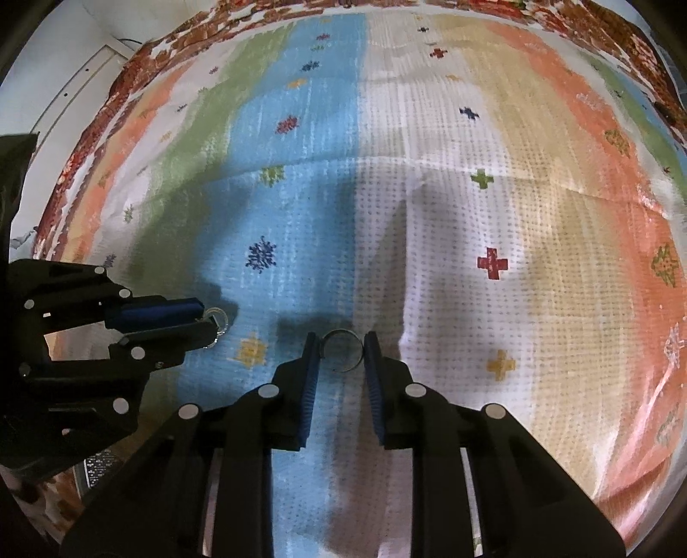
**Pixel x=441, y=320 or pixel x=126, y=363, farther from camera? Answer in JSON.**
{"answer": "pixel x=441, y=320"}

**What's the camera's distance to pixel x=154, y=122 in inches? Answer in JSON.**
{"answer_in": 10.8}

**Which is further off, pixel x=463, y=347 or pixel x=454, y=230? Answer in JSON.**
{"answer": "pixel x=454, y=230"}

**Of pixel x=497, y=113 and pixel x=396, y=371, which lies nearer to the camera? Answer in JSON.**
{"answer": "pixel x=396, y=371"}

**Length of the straight line joining pixel x=497, y=113 and pixel x=454, y=230 in inches? Answer in JSON.**
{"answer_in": 4.7}

